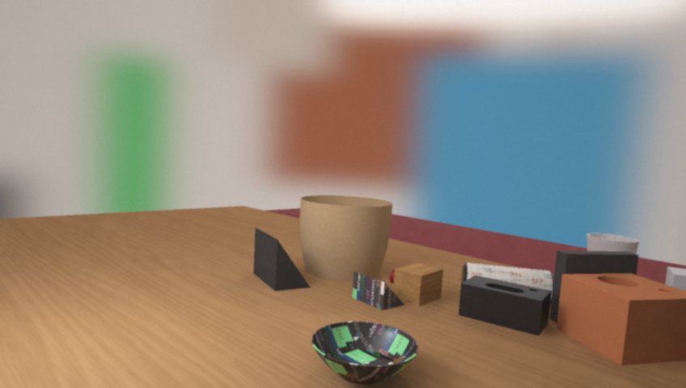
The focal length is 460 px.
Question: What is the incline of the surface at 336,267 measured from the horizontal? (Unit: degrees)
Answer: 77

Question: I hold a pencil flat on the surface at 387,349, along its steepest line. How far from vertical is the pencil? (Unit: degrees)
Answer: 44

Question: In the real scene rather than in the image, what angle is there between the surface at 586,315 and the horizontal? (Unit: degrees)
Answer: 90

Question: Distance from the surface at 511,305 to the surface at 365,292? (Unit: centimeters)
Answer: 20.1

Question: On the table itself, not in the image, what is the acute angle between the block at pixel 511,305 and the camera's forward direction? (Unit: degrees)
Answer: 56

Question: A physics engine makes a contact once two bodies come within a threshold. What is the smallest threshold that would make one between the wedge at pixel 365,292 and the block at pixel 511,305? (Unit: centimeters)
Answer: 7.7

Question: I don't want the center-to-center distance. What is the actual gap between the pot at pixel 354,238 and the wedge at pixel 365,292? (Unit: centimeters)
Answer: 6.3

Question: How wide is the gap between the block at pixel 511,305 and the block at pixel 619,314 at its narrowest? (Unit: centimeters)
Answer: 1.3

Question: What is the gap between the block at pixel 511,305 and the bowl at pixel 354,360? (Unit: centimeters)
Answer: 17.7

